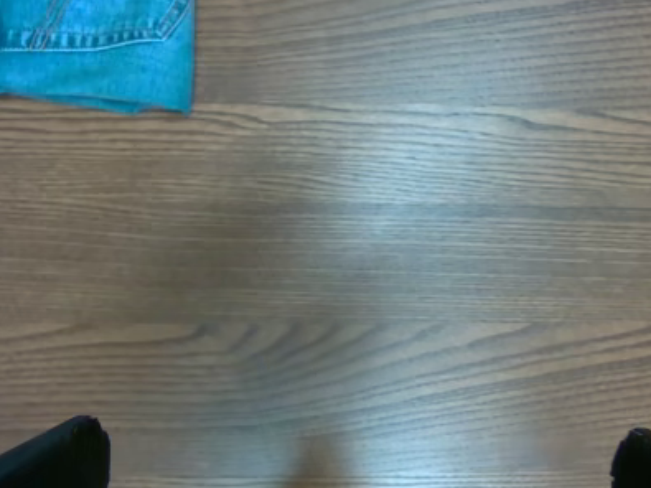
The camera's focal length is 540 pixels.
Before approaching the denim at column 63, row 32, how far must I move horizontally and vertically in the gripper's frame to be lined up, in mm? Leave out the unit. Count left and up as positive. 197, 52
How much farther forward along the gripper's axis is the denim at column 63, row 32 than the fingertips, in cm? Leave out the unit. 30.6
